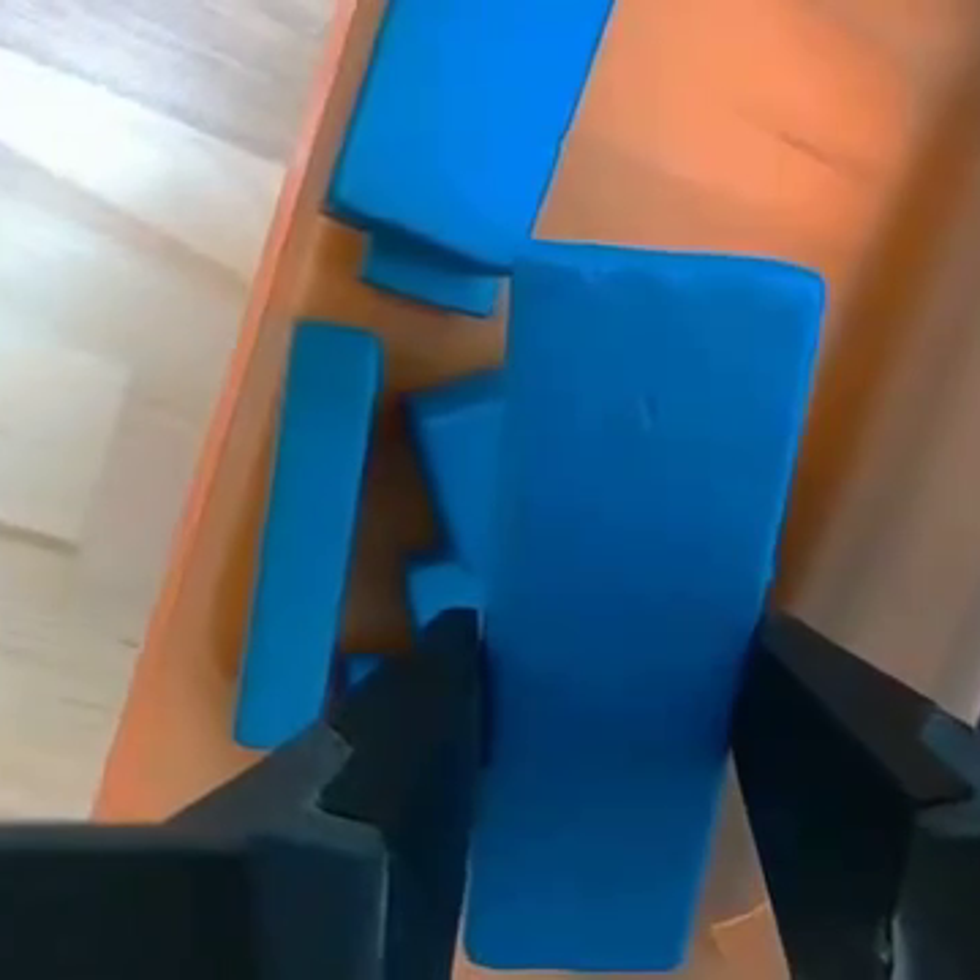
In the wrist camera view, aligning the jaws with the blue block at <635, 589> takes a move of 0.003 metres right and 0.016 metres up.
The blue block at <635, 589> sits 0.088 metres from the camera.
